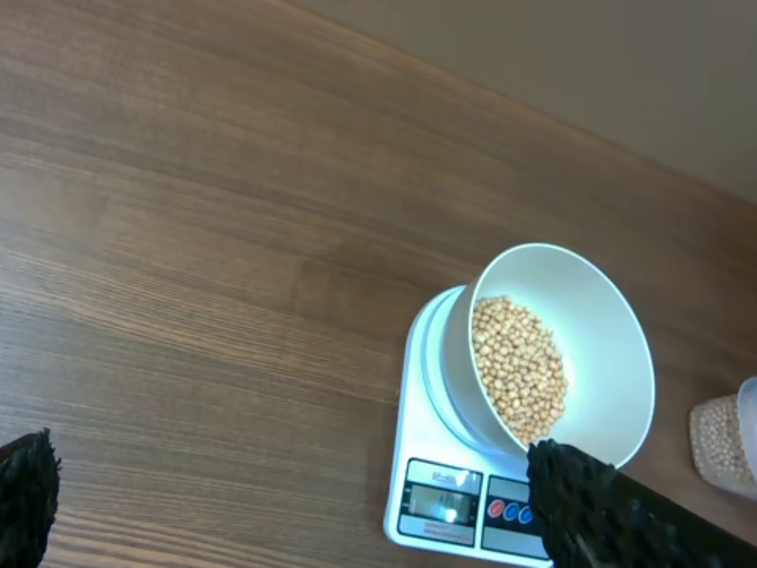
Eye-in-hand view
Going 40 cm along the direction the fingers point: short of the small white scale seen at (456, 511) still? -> Nope.
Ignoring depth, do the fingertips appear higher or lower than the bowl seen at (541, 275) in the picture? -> Lower.
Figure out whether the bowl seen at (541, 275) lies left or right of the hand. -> Right.
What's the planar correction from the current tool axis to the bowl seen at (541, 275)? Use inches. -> Right: 7.5 in, then down: 4.0 in.
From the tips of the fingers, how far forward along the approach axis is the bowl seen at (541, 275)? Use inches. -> Approximately 12.0 in.
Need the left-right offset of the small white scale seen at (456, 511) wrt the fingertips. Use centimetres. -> Right: 11.4 cm.
